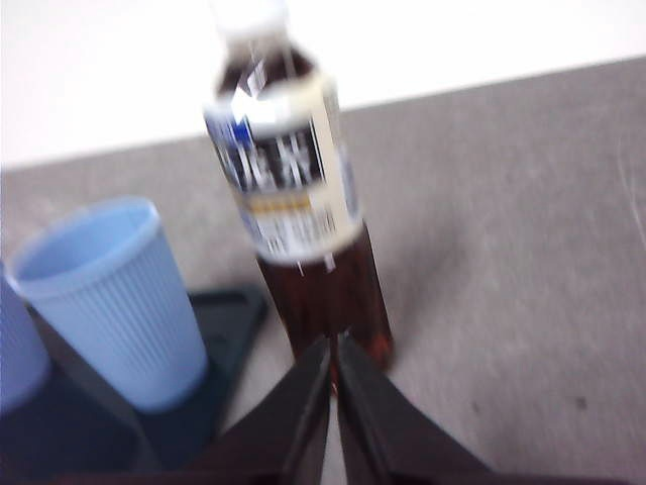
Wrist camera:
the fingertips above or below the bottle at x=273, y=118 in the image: below
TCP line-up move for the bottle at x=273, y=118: 2 cm left, then 5 cm up
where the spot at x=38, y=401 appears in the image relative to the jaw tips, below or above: below
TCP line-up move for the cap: 3 cm left, then 9 cm up
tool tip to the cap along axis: 8 cm
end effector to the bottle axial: 7 cm
